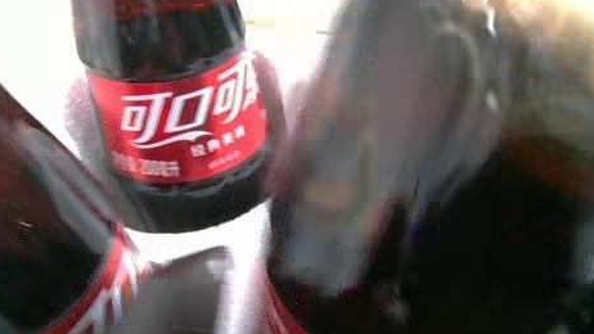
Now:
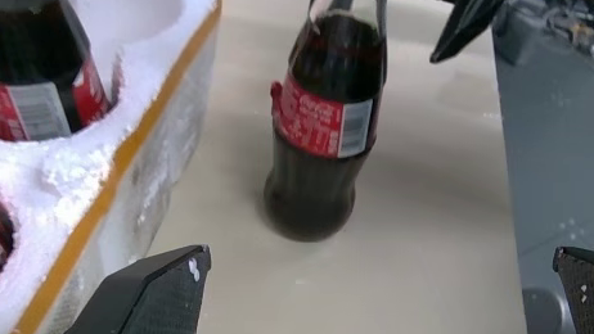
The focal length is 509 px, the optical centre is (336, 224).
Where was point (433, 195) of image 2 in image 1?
out of view
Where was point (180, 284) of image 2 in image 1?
on the gripper
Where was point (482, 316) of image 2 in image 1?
out of view
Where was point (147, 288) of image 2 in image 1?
on the gripper
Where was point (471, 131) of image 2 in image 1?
out of view
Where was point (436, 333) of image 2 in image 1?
out of view
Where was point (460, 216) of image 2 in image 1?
out of view
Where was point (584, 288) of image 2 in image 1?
on the gripper
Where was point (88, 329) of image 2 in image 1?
on the gripper
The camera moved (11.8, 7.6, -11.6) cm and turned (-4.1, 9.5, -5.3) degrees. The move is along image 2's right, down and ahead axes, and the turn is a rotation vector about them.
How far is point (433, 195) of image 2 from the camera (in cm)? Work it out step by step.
In image 1: out of view, so can't triangulate
Depth by eye ≈ 33.9 cm
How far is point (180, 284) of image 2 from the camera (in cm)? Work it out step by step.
In image 1: it moves with the camera, so can't triangulate
Depth by eye ≈ 8.6 cm
